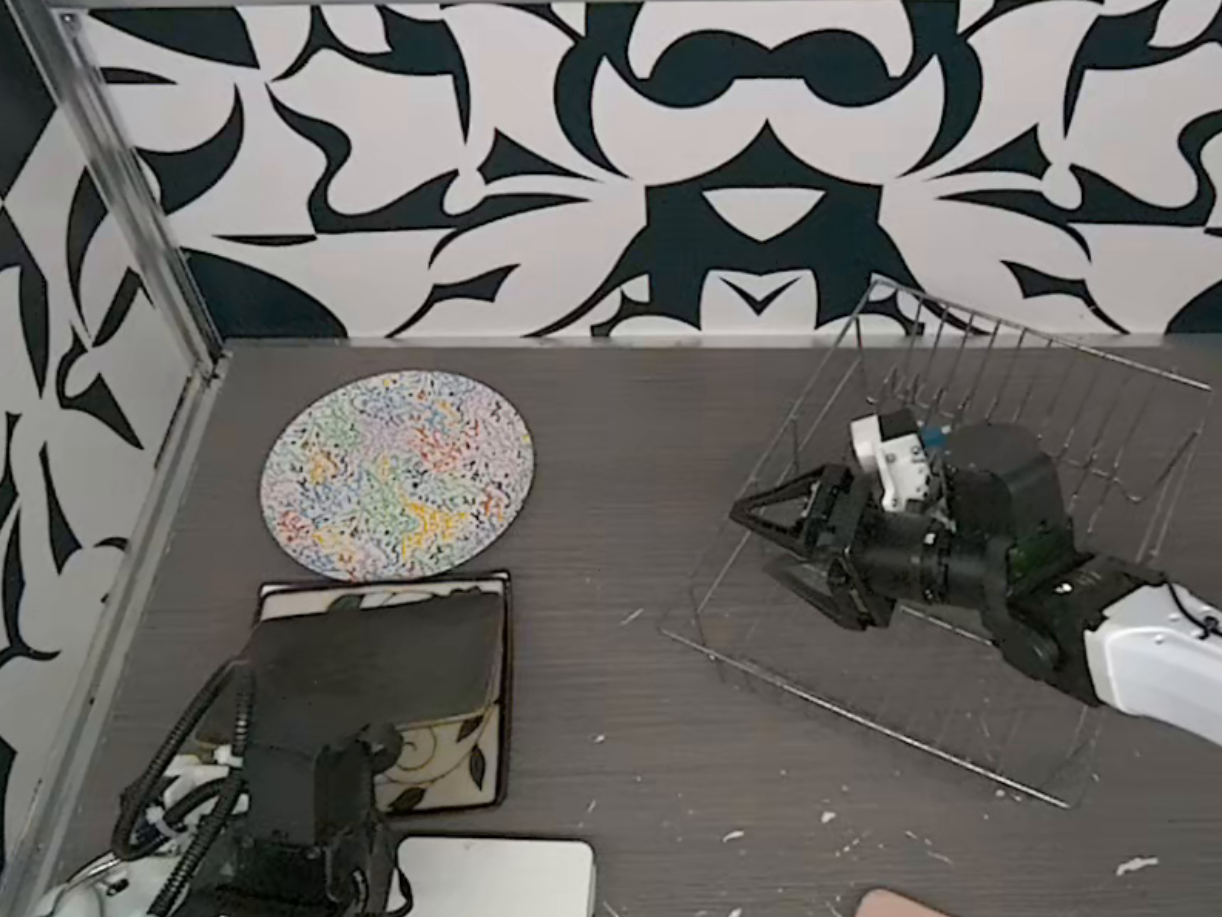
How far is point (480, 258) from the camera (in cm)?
120.9
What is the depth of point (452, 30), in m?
1.017
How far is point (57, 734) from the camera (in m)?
1.008
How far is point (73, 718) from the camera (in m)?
1.023
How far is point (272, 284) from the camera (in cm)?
121.7
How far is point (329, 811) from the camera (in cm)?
63.1
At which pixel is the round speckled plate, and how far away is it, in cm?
(381, 476), 112.8 cm
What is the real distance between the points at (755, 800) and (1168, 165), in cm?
72.4
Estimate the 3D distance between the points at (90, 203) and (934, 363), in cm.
81.3
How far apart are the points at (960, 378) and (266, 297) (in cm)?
72.5
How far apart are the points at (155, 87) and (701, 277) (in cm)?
54.3
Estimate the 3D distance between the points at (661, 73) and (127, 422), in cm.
62.1
